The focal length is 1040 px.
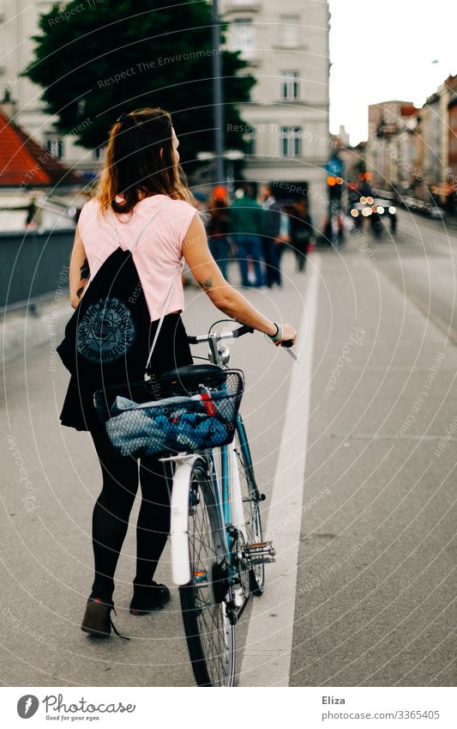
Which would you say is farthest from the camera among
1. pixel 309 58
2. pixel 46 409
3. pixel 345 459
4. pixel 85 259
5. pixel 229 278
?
pixel 309 58

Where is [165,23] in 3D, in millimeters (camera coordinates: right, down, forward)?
(-1670, -8959, 27266)

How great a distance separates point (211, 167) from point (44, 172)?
23103 mm

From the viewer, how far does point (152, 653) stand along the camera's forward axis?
3588 millimetres

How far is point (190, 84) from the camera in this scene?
30.2m

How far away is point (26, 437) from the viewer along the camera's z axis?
729cm

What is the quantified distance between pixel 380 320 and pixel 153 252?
1188 cm

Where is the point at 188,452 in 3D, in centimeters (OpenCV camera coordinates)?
(-12, 27, 318)

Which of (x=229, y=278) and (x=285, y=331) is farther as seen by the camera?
(x=229, y=278)

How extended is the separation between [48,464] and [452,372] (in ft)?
15.8

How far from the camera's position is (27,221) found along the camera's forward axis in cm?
1417

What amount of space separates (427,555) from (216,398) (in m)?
1.88

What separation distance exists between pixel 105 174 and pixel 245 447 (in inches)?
46.5

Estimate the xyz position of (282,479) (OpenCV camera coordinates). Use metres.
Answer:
(0.31, 0.66, 5.95)

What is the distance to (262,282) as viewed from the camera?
21141mm

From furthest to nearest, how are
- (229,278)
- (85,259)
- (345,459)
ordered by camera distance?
(229,278), (345,459), (85,259)

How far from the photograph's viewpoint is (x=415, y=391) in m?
8.89

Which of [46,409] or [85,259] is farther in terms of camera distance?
[46,409]

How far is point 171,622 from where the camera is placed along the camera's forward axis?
3.88 meters

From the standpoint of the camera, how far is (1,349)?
10.4m

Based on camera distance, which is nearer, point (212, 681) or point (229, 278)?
point (212, 681)

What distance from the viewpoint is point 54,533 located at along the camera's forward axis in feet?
16.5

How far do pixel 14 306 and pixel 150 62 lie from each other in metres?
16.8
